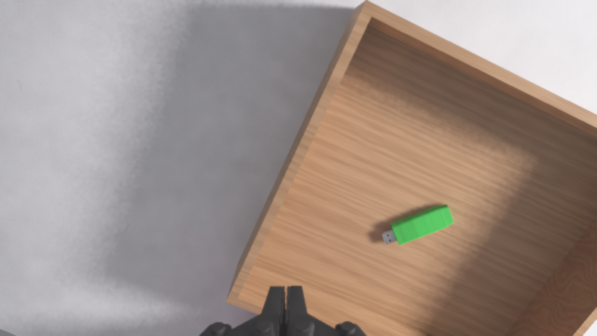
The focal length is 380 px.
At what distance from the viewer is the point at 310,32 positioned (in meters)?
0.196

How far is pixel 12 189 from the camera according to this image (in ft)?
0.744

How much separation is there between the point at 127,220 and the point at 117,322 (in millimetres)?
77

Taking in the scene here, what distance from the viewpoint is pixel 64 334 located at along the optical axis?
0.259 m

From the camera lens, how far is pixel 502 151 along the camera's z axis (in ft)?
0.692

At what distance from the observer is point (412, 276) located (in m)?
0.237

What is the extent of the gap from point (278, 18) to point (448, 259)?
0.559ft

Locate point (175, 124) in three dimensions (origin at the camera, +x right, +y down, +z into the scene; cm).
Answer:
(-6.8, -2.4, 21.3)

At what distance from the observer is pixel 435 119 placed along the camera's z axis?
206 mm

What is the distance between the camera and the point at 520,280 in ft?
0.775

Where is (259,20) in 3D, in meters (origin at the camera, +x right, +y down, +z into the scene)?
(-0.020, -0.075, 0.195)

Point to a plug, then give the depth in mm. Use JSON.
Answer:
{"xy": [419, 225], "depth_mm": 220}

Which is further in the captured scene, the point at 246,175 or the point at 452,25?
the point at 246,175

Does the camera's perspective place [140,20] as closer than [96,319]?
Yes

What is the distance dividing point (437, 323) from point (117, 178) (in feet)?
0.719

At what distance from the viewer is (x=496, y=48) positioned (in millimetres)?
197

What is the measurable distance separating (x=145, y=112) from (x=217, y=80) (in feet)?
0.147

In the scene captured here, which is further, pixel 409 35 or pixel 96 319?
pixel 96 319

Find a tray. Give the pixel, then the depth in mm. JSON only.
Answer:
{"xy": [419, 161], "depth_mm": 214}
